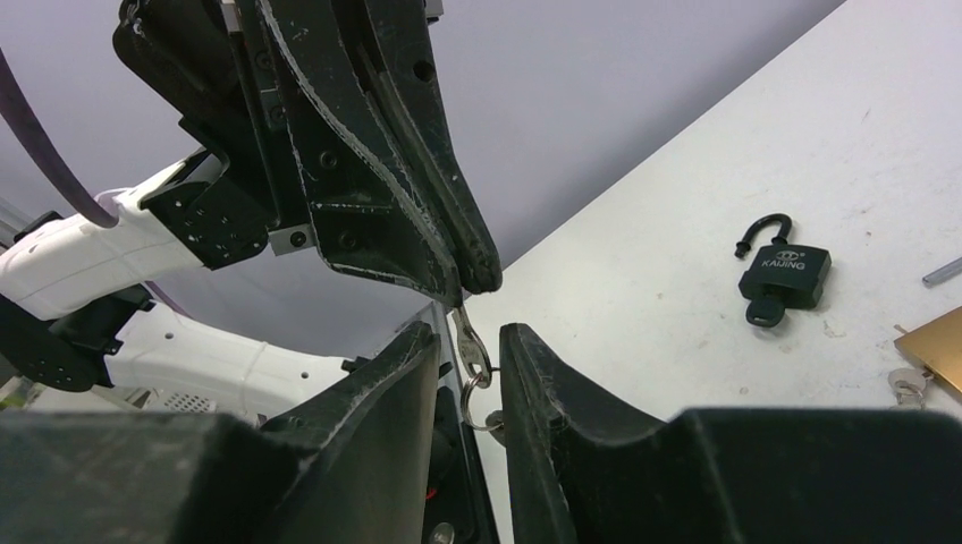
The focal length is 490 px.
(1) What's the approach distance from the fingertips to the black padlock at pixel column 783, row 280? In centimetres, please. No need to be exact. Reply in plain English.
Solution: Depth-wise, along the approach, the black padlock at pixel column 783, row 280 lies in front of the fingers by 16 cm.
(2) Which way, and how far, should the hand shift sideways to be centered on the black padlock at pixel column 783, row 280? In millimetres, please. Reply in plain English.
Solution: The side offset from the fingertips to the black padlock at pixel column 783, row 280 works out to 246 mm right.
